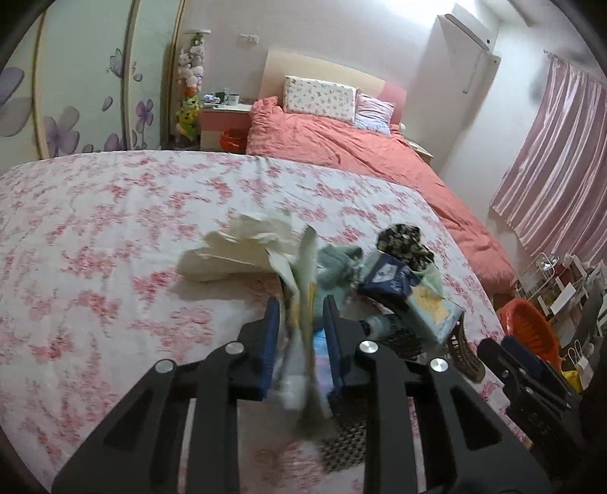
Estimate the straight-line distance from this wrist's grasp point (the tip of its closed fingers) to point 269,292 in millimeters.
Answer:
83

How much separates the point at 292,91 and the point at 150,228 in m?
1.928

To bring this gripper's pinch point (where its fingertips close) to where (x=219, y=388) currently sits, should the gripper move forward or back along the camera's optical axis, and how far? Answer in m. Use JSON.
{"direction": "back", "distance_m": 0.074}

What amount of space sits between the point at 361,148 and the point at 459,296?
144.8 centimetres

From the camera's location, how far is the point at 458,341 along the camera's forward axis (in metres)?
0.188

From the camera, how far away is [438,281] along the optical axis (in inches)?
8.36

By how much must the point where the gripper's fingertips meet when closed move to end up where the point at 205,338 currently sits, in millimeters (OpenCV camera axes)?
(-75, 35, 31)

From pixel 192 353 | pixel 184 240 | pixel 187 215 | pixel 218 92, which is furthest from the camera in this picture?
pixel 218 92

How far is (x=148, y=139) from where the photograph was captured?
146.7 centimetres

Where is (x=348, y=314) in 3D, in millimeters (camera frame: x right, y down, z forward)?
(43, 62, 209)

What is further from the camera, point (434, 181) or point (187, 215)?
point (434, 181)

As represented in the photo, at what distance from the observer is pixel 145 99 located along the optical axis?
3.861 ft

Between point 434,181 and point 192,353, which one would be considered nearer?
point 192,353

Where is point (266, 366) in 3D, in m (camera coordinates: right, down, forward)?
(-0.012, 0.040, 0.071)

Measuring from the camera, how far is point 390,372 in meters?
0.063

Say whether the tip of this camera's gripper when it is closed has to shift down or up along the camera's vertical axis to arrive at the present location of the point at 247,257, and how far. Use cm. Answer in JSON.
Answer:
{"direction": "up", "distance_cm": 2.7}

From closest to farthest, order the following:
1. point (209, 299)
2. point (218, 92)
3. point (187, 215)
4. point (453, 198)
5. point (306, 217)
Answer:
point (209, 299) → point (187, 215) → point (306, 217) → point (453, 198) → point (218, 92)

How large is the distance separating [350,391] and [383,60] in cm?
265.1

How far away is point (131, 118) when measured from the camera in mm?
1063

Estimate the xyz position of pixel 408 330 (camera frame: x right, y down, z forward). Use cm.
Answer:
(8.8, 6.8, 17.2)

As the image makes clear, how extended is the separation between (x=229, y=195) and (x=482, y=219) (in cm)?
299.1

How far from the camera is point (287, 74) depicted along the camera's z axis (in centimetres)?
165.2

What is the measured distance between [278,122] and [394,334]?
59.82 inches

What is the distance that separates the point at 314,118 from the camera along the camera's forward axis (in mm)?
1703

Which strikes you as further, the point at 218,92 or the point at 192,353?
the point at 218,92

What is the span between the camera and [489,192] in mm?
2069

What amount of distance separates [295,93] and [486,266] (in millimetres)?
1847
